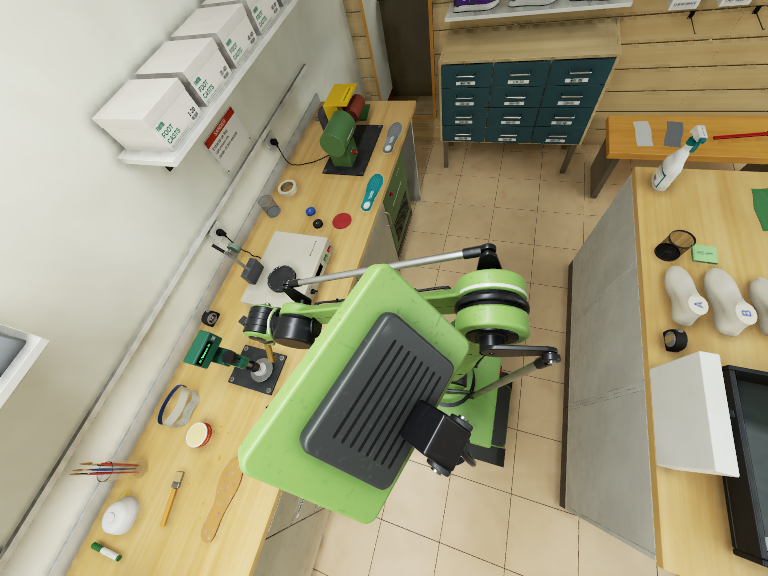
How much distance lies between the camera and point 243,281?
155.6cm

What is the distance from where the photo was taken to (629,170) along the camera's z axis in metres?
2.473

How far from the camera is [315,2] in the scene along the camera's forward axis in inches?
76.25

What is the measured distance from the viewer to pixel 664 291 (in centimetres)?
115.6

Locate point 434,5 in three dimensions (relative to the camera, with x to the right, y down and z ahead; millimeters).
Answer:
(347, -1940, 2097)

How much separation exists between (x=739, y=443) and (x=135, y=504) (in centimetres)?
199.6

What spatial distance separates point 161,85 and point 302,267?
30.48 inches

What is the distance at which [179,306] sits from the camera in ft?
4.533

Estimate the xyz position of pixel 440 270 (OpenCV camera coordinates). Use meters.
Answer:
(0.442, -0.137, 2.389)

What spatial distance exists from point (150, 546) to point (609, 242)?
7.721 feet

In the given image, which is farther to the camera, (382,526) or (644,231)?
(382,526)

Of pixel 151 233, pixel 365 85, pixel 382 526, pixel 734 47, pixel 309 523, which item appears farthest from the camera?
pixel 365 85

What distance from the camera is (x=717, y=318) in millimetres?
1065

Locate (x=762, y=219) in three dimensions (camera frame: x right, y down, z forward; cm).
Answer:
(149.4, -27.0, 120.6)

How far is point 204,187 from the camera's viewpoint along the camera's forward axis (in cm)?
140.4

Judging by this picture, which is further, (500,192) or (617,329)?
(500,192)

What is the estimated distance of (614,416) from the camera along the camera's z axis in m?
1.226

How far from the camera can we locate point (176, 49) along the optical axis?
1079mm

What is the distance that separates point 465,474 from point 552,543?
1.635ft

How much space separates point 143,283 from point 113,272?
0.116m

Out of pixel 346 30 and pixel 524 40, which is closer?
pixel 524 40

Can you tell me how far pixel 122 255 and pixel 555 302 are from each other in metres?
2.376

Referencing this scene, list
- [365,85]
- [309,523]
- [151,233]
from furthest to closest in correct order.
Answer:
[365,85] → [309,523] → [151,233]
